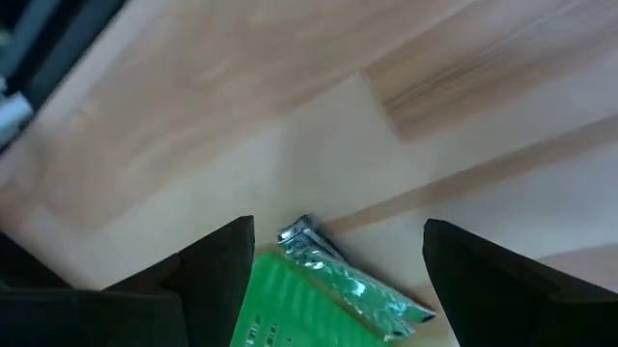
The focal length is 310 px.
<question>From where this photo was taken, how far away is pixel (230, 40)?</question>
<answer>90 mm.</answer>
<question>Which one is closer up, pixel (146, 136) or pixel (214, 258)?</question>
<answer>Pixel (214, 258).</answer>
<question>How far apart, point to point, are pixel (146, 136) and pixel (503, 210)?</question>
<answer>126 mm.</answer>
